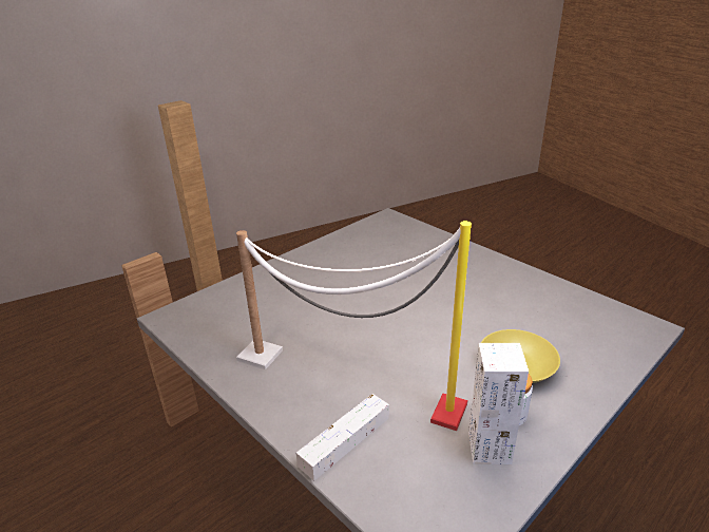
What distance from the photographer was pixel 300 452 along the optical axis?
3.135ft

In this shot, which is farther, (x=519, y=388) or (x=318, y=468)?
(x=318, y=468)

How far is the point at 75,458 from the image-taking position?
210.2 centimetres

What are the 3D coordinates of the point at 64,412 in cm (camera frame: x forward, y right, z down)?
(231.3, -120.8, 61.2)

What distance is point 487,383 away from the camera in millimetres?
865

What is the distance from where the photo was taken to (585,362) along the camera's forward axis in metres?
1.185

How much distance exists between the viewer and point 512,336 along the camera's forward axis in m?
1.227

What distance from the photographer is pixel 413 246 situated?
5.457 ft

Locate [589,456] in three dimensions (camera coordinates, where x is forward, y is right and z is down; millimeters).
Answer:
(2014, 890, 722)

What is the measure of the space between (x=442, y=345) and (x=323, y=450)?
0.417 meters

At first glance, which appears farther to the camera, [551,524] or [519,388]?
[551,524]

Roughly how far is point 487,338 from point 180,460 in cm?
141.0

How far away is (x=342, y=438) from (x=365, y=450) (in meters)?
0.057

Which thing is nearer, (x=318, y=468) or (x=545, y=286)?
(x=318, y=468)

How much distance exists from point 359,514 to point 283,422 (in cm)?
25.2

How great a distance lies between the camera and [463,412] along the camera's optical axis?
1.062 meters

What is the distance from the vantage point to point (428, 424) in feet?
3.439
